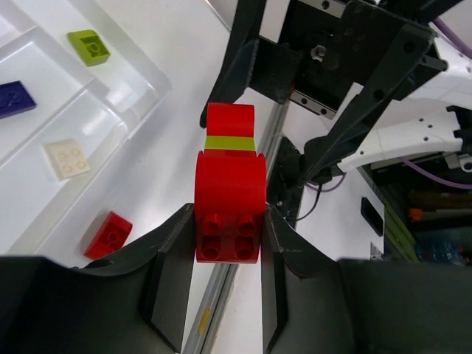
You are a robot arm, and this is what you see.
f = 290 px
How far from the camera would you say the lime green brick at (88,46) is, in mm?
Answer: 394mm or so.
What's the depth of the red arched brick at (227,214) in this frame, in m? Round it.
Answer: The camera is 0.13m from the red arched brick at (227,214).
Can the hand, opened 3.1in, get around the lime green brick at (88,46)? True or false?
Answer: true
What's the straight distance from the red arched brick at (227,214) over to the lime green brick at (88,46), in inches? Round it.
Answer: Estimated: 15in.
